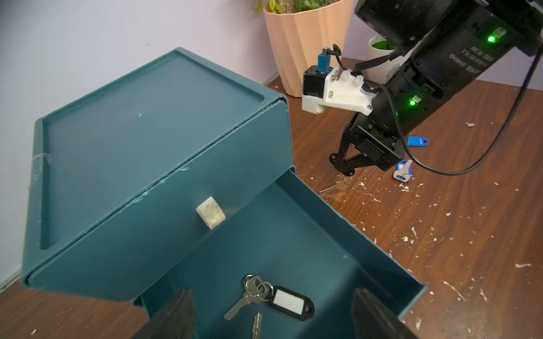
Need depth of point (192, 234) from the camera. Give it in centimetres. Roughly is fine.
About 16 cm
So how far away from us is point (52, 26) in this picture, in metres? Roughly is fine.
About 0.29 m
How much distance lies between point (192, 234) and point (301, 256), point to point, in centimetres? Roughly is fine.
About 13 cm
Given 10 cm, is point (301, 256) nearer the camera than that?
No
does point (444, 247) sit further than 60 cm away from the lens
No
